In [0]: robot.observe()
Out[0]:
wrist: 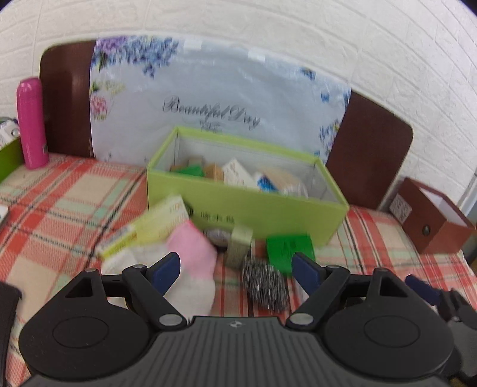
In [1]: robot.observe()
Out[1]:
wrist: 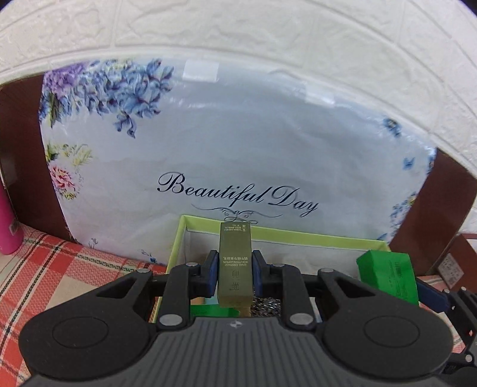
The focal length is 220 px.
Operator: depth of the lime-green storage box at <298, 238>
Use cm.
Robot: approx. 25.0 cm
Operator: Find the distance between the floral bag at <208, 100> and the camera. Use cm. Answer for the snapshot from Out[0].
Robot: approx. 34.4 cm
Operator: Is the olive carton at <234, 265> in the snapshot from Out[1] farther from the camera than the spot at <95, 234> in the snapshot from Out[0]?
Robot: no
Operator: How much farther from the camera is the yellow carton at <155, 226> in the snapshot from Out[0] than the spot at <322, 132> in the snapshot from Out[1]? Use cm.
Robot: 3.7 cm
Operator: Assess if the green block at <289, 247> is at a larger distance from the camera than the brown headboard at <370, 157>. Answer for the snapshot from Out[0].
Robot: no
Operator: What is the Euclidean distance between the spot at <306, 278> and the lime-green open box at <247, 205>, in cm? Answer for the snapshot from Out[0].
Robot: approx. 16.8 cm
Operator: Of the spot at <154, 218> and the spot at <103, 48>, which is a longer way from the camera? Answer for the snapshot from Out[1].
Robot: the spot at <154, 218>
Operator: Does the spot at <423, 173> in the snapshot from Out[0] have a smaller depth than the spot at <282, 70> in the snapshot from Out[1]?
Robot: no
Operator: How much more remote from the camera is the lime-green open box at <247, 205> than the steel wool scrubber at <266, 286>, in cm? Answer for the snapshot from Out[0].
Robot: approx. 5.5 cm
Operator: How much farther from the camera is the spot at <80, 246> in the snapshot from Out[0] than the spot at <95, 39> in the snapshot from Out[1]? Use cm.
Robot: 8.4 cm
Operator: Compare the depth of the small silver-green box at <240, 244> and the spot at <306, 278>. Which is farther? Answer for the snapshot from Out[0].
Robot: the small silver-green box at <240, 244>
